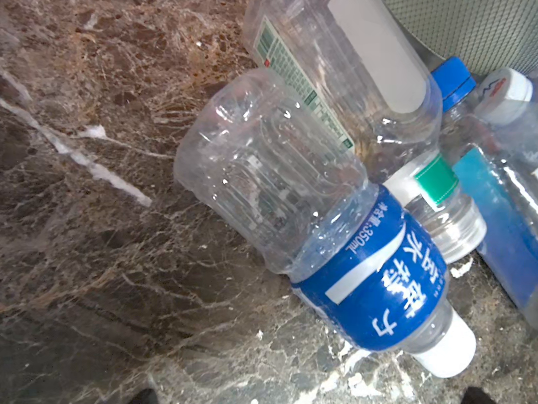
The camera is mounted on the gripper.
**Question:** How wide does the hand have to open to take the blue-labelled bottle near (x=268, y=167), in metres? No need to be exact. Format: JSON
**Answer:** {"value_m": 0.05}

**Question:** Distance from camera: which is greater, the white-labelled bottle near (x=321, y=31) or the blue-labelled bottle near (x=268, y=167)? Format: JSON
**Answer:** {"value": "white-labelled bottle"}

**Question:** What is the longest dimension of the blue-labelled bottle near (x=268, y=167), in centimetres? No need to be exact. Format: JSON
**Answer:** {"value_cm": 16}

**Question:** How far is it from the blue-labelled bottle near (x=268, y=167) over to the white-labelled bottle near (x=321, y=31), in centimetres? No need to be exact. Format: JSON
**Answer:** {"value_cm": 7}

